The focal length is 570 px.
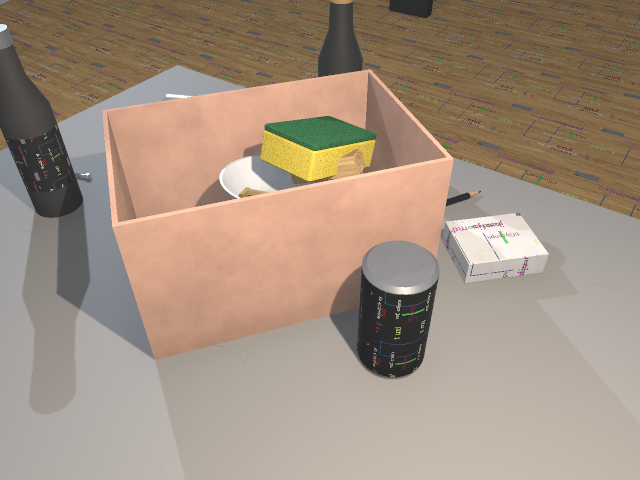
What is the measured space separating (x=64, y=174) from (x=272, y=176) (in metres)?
0.27

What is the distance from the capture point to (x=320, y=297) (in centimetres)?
57.8

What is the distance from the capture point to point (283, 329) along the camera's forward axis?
586mm

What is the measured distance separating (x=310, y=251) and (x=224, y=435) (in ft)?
0.59

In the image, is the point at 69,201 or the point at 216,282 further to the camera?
the point at 69,201

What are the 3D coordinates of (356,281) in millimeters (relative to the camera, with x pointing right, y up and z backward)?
(37, -42, -580)

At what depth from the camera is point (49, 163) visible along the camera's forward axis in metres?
0.68

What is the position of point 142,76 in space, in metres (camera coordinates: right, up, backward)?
(-0.849, 0.782, -2.717)

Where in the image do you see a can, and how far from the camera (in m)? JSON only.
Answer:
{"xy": [396, 307], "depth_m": 0.472}

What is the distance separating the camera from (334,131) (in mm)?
594

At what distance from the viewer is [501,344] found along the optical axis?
569mm

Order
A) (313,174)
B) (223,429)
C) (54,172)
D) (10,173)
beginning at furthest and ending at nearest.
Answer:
(10,173)
(54,172)
(313,174)
(223,429)

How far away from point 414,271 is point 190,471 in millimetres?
250

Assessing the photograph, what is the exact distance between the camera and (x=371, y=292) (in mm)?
477

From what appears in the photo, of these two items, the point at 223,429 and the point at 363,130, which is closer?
the point at 223,429

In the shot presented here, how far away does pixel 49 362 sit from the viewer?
0.56 m

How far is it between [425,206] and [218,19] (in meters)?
3.08

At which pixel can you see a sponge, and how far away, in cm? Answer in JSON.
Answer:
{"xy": [314, 146], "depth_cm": 53.9}

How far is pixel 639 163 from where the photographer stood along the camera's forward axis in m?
2.13
